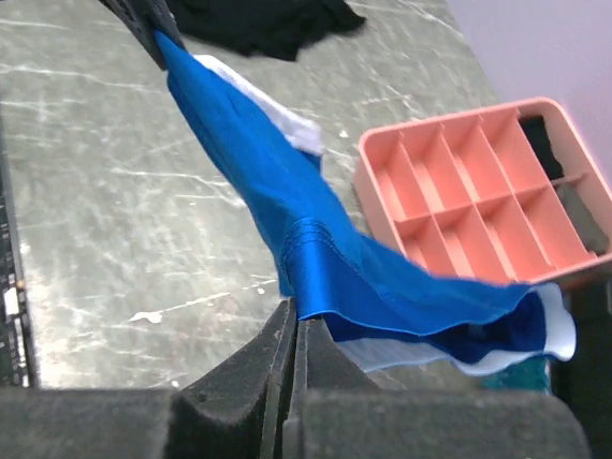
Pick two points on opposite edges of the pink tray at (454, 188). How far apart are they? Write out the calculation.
Real span: about 31.3 cm
Opposite edges: (368, 222), (601, 177)
Span in pixels = sqrt((601 - 368)^2 + (222 - 177)^2) = 237 px
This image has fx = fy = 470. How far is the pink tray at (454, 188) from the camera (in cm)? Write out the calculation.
Distance = focal length * real span / span in pixels = 470 * 31.3 / 237 = 62.1 cm
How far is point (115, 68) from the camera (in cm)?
64.3
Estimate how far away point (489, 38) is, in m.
0.733
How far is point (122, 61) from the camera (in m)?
0.649
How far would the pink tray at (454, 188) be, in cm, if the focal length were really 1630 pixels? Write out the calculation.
Distance = focal length * real span / span in pixels = 1630 * 31.3 / 237 = 215.3 cm
